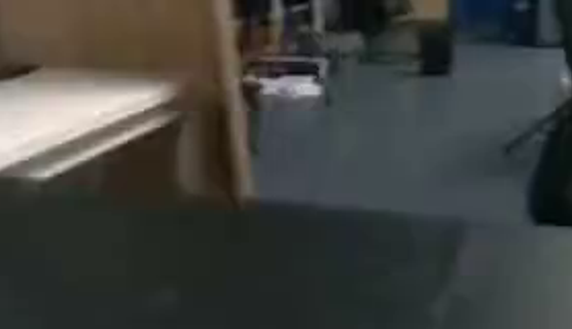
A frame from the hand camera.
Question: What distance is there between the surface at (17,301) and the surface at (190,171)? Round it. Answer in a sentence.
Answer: From the surface at (17,301) to the surface at (190,171) it is 86 cm.

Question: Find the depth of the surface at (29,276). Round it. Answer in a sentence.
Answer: From the lens, the surface at (29,276) is about 47 cm away.

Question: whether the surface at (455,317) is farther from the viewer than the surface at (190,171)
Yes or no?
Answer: no

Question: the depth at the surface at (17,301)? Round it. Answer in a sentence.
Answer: As far as I can tell, the surface at (17,301) is 43 cm from the camera.

